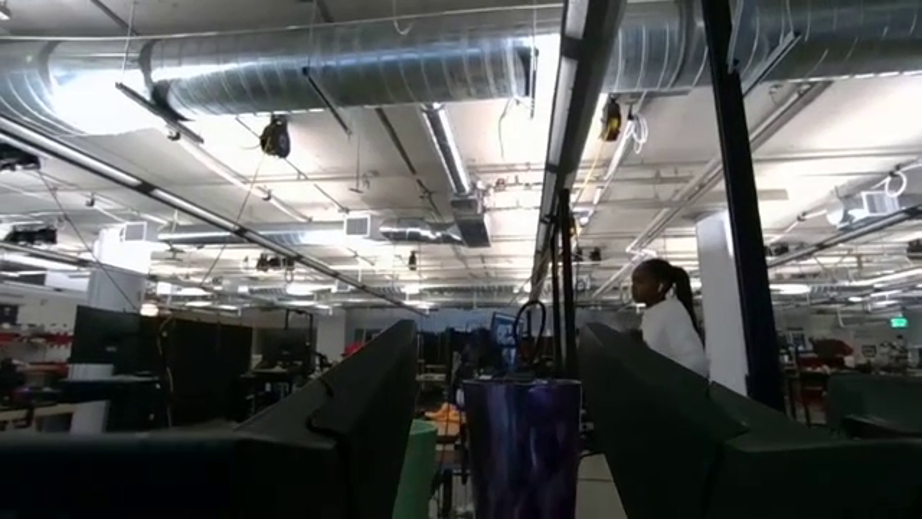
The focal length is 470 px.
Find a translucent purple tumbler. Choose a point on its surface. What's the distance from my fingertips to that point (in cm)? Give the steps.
Where the fingertips would meet: pixel (507, 345), depth: about 11.0 cm
Translucent purple tumbler: pixel (523, 413), depth: about 31.3 cm
Forward = object depth - fingertip depth = 31.3 - 11.0 = 20.3 cm
Right of the fingertips: about 3.0 cm
Down from the fingertips: about 8.1 cm
Distance = sqrt(forward^2 + right^2 + down^2) = sqrt(20.3^2 + 3.0^2 + 8.1^2) = 22.1 cm
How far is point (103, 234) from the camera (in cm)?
542.3
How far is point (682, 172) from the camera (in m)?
4.385
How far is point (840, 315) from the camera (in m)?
5.387
